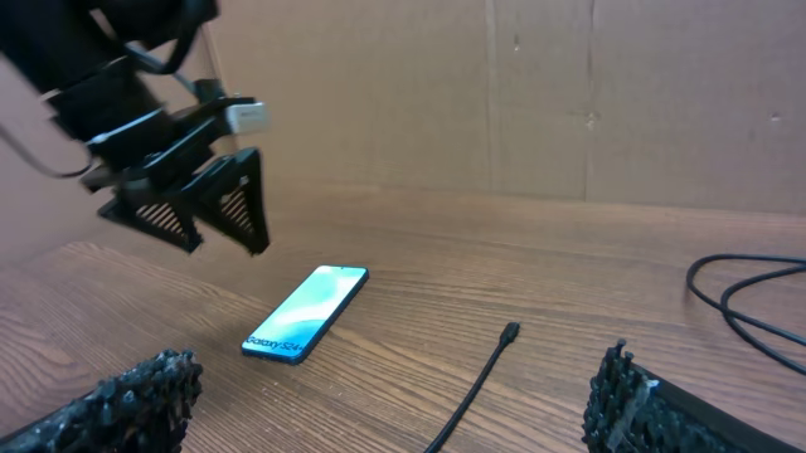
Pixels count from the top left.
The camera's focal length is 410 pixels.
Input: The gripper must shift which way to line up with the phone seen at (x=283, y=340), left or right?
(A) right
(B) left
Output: (B) left
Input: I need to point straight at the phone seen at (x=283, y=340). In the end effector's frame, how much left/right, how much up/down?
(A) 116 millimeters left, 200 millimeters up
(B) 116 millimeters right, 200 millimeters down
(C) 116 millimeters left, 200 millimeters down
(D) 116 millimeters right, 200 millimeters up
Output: (C) 116 millimeters left, 200 millimeters down
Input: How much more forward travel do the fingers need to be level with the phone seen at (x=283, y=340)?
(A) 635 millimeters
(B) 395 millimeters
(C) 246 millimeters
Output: (C) 246 millimeters
